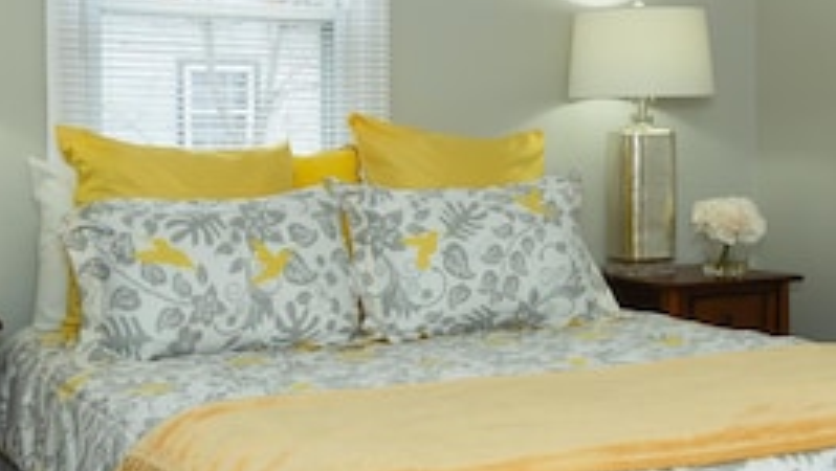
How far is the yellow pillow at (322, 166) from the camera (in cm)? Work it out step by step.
Opposite edges: (293, 169), (359, 164)
True span ≈ 17.5 cm
Apparent span = sqrt((359 - 293)^2 + (169 - 164)^2) = 66 px
Focal length ≈ 1530 px
Distance from the camera = focal length * true span / apparent span = 1530 * 17.5 / 66 = 405.7 cm
